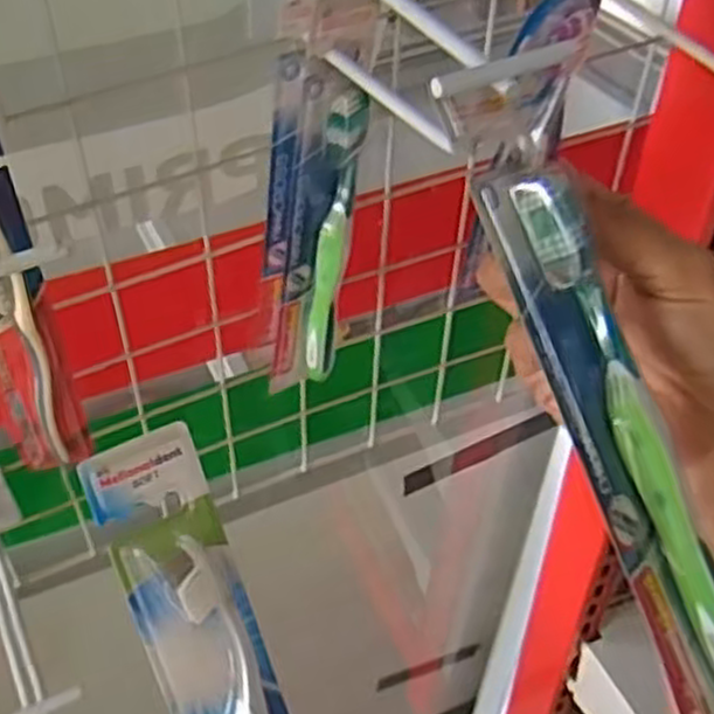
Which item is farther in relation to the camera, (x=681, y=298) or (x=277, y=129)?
(x=277, y=129)

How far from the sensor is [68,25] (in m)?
0.350

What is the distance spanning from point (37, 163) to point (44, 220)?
0.111 ft

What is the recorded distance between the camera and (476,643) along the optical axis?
130.9 centimetres

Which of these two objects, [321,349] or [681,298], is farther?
[321,349]

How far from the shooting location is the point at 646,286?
30.0 cm

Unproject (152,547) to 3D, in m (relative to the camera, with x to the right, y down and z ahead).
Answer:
(-0.072, 0.066, 0.297)

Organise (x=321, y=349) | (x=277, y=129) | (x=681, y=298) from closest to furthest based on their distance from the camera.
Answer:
(x=681, y=298)
(x=277, y=129)
(x=321, y=349)

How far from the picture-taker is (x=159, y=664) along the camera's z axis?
30.9 centimetres

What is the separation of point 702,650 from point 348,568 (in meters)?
1.246

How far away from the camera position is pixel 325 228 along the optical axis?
0.439 meters

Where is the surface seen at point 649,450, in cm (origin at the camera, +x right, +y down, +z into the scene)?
(8.9, 2.9, 28.7)

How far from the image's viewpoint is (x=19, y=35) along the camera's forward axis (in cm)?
33.8

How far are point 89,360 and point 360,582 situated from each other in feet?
3.580

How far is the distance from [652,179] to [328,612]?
1132mm

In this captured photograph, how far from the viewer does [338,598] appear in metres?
1.513

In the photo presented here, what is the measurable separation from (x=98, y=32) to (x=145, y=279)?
0.145m

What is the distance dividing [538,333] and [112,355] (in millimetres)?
295

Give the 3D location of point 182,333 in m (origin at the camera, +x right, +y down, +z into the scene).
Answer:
(-0.106, -0.014, 0.512)

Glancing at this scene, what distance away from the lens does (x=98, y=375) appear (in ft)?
1.631

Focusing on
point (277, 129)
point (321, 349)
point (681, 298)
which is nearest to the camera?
point (681, 298)

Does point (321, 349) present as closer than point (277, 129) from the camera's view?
No

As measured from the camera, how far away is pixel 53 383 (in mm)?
431
